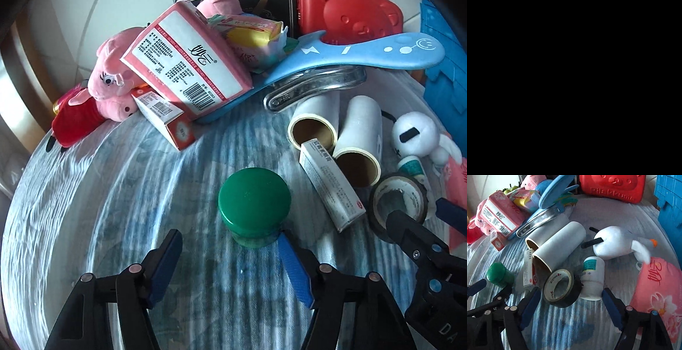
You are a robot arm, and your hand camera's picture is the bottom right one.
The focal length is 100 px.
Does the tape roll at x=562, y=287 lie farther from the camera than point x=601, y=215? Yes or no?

No.

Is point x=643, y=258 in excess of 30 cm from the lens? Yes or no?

No.

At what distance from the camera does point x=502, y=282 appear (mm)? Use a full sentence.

The distance between the lens and point x=502, y=282 is 130 mm.

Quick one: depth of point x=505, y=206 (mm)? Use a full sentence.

The estimated depth of point x=505, y=206 from the camera is 156 mm.

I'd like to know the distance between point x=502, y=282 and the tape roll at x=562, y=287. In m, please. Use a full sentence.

A string stretched from point x=502, y=282 to the tape roll at x=562, y=287 would measure 0.104 m.

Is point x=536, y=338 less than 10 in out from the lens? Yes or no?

Yes.

